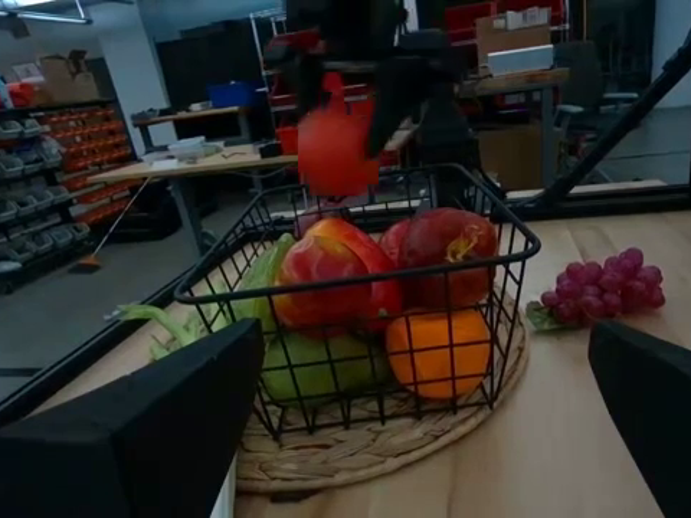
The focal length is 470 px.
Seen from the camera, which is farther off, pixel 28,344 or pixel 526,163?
pixel 28,344
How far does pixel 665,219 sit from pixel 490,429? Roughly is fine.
50cm
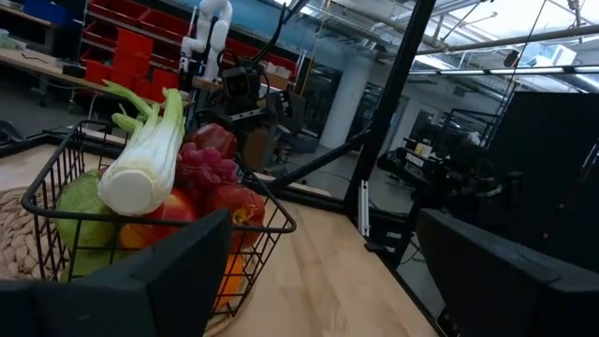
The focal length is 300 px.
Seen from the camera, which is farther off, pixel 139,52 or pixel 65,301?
pixel 139,52
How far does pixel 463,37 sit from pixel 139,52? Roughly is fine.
473cm
